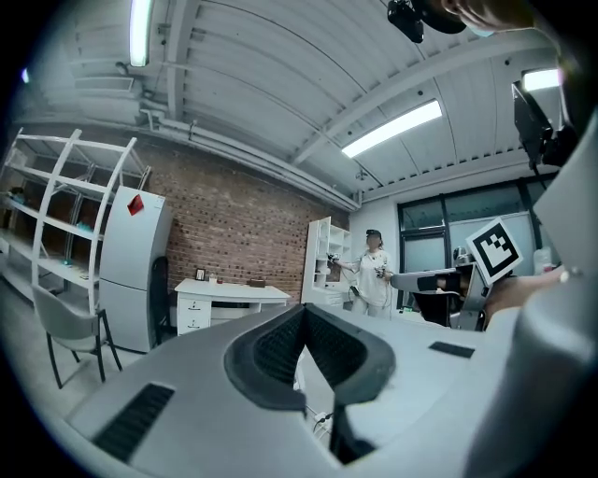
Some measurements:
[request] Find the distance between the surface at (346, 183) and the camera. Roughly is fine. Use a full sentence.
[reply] The surface at (346, 183) lies at roughly 279 centimeters from the camera.
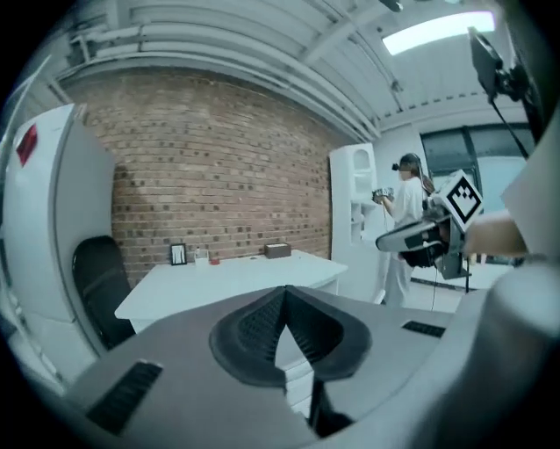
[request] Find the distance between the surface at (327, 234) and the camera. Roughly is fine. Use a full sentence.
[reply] The surface at (327, 234) lies at roughly 161 centimeters from the camera.
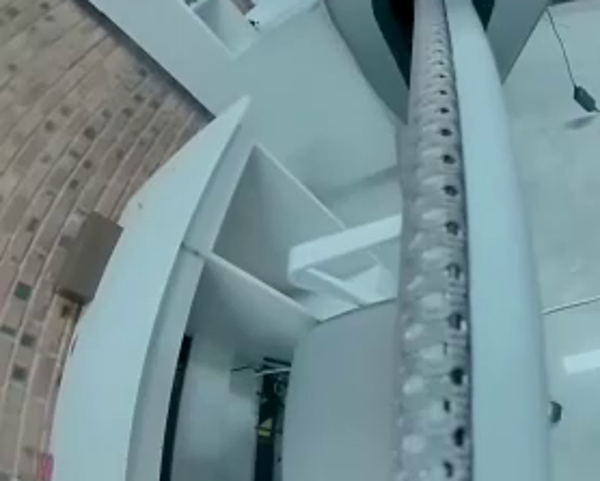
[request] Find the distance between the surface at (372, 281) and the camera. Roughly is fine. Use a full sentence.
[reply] The surface at (372, 281) lies at roughly 107 centimeters from the camera.
